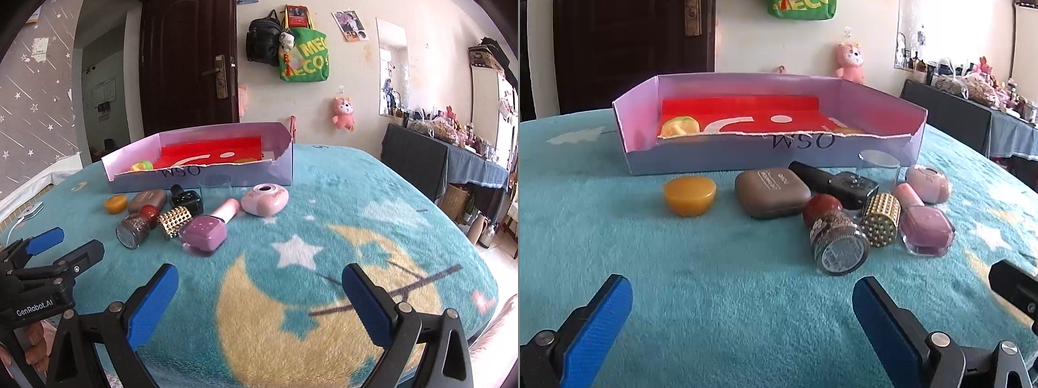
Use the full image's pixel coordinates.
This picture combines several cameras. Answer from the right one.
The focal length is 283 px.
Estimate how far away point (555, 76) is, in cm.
112.7
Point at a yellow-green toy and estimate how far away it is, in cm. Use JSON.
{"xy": [678, 126], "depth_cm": 25.8}
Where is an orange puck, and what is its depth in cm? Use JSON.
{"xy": [689, 194], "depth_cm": 18.6}
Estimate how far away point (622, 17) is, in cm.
90.1
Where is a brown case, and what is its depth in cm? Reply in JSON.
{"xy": [772, 194], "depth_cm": 18.7}
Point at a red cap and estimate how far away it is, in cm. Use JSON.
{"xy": [821, 208], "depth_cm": 16.4}
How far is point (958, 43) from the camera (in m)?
1.24
